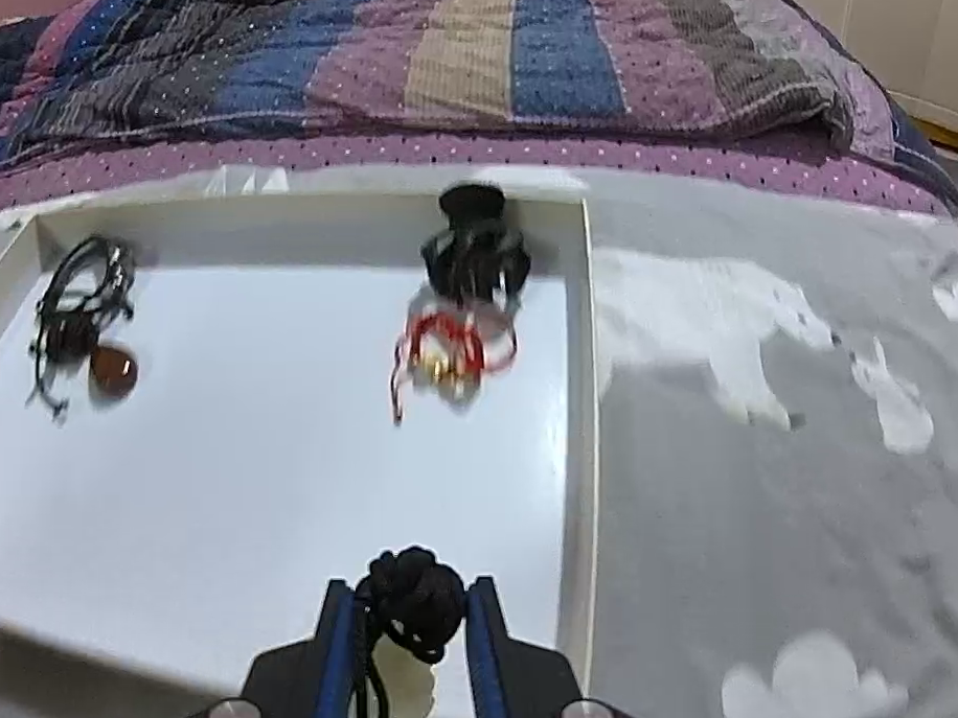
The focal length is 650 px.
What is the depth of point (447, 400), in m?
0.271
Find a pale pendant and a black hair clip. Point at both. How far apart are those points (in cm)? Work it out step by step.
Pale pendant: at (413, 616), depth: about 11.6 cm
Black hair clip: at (476, 250), depth: about 28.1 cm
Difference in the image plane: about 11.9 cm
Depth difference = 28.1 - 11.6 = 16.5 cm
Distance = sqrt(difference in the image plane^2 + depth difference^2) = sqrt(11.9^2 + 16.5^2) = 20.3 cm
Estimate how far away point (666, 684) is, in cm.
19.6
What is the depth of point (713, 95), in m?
0.791
